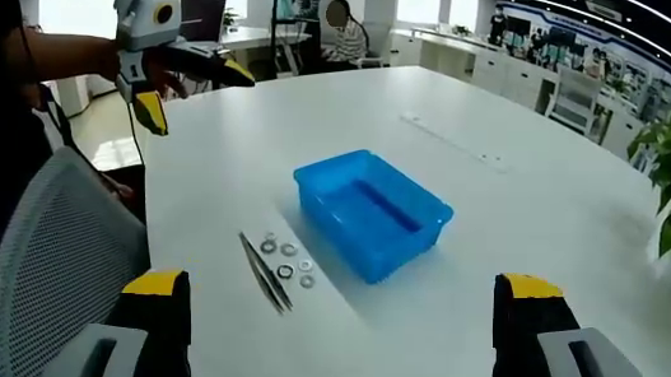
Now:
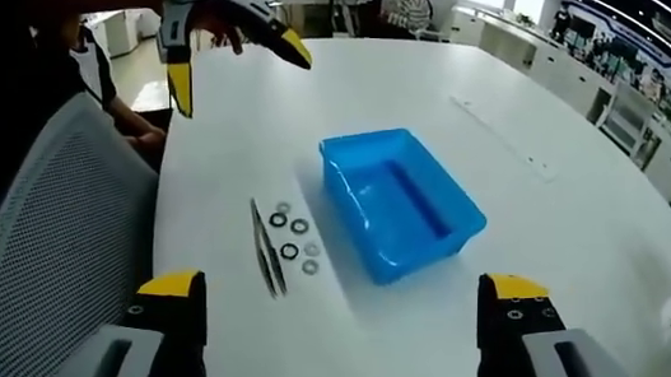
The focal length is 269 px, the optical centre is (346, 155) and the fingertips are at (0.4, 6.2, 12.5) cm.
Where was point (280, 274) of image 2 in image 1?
[282, 291]
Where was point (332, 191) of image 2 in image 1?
[312, 213]
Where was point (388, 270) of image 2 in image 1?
[376, 268]
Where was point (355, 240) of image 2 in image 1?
[341, 250]
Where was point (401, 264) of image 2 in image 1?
[386, 259]
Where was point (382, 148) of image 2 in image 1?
[348, 169]
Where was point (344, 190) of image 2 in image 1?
[322, 210]
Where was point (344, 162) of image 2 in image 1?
[317, 186]
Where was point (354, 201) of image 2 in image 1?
[333, 217]
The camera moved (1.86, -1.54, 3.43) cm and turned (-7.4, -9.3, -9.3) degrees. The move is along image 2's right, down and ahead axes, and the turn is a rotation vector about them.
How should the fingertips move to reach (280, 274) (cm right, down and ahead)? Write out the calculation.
Same point in image 1: (282, 291)
Lens distortion: too large to triangulate
Depth ≈ 22.8 cm
Right of the camera ≈ -6.1 cm
Down from the camera ≈ 11.0 cm
Offset = (right, down, depth) - fingertips = (-6.1, 11.0, 22.8) - (0.4, 6.2, 12.5) = (-6.5, 4.8, 10.3) cm
Between the fingers? no
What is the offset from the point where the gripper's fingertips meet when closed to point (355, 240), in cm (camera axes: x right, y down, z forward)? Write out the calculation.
Same point in image 1: (341, 250)
Lens distortion: too large to triangulate
Depth ≈ 26.0 cm
Right of the camera ≈ 1.0 cm
Down from the camera ≈ 8.5 cm
Offset = (right, down, depth) - fingertips = (1.0, 8.5, 26.0) - (0.4, 6.2, 12.5) = (0.6, 2.3, 13.5) cm
Between the fingers? no
